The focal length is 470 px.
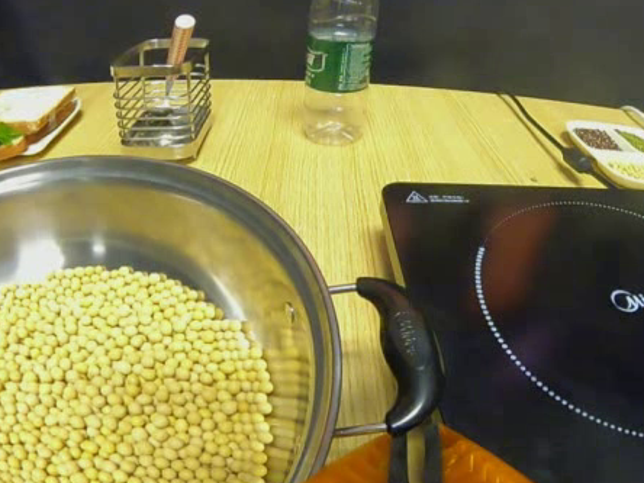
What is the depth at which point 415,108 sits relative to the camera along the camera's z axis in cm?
53.6

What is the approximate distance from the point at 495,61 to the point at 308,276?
575mm

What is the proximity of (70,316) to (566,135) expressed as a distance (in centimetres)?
54.0

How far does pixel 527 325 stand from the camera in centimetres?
20.2

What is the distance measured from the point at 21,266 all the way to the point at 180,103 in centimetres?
22.4

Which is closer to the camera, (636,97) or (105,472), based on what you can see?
(105,472)

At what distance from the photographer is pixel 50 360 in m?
0.214

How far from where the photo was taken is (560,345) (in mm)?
190

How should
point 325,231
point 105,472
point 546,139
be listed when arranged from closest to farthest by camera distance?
1. point 105,472
2. point 325,231
3. point 546,139

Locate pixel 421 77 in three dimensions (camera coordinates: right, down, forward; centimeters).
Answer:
(14.0, -27.5, 63.3)

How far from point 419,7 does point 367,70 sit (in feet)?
0.821

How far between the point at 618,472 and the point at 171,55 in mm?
416

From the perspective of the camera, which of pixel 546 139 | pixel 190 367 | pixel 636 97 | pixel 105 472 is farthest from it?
pixel 636 97

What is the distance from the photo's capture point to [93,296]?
25.7cm

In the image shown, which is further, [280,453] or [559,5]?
[559,5]

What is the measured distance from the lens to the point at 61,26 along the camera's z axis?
2.008 ft

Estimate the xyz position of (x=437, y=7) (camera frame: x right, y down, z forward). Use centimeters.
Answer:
(14.7, -36.5, 54.8)

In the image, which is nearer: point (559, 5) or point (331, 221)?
point (331, 221)

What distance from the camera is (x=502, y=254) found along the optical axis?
0.803ft

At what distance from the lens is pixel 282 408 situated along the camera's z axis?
0.662 ft

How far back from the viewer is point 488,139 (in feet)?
1.549

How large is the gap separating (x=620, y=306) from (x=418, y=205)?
14.0cm

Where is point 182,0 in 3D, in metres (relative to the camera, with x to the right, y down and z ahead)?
(-0.227, -0.395, 0.585)
